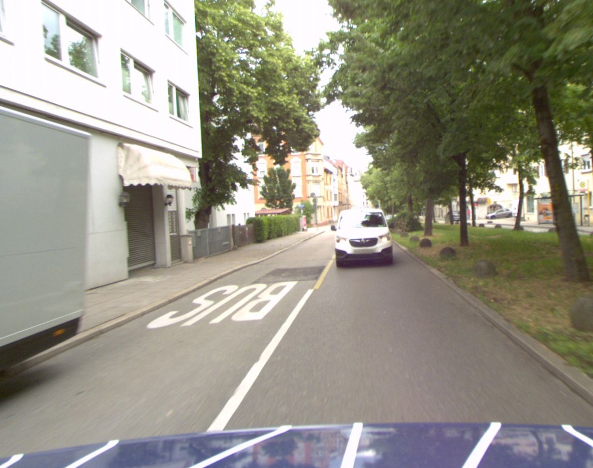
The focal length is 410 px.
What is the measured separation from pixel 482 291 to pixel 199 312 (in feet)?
18.0

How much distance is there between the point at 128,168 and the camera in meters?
12.2

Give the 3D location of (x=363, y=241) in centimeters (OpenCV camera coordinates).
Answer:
(201, 21, 1192)

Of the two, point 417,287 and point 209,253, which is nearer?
point 417,287

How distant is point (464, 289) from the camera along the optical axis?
761cm

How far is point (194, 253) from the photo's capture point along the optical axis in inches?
676

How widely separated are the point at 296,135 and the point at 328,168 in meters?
52.2

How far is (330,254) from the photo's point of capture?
17860mm

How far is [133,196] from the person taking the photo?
1427 cm

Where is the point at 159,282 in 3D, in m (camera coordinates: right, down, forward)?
(-3.64, 1.32, 11.91)

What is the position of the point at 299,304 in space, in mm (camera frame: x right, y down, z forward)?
(98, 1391, 8246)

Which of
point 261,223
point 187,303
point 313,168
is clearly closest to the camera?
point 187,303

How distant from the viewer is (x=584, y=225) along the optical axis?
27538 millimetres

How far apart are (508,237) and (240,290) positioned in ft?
40.6

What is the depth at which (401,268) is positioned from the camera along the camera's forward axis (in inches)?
460

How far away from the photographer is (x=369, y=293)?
28.3 feet

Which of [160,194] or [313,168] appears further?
[313,168]

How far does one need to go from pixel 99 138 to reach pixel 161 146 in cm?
283

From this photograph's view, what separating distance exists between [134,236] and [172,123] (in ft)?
13.3

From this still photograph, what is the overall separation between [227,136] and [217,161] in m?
1.67

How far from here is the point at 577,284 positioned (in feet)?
19.8

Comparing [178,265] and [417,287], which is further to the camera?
[178,265]

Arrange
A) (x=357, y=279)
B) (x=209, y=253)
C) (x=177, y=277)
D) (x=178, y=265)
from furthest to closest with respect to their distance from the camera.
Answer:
(x=209, y=253) → (x=178, y=265) → (x=177, y=277) → (x=357, y=279)
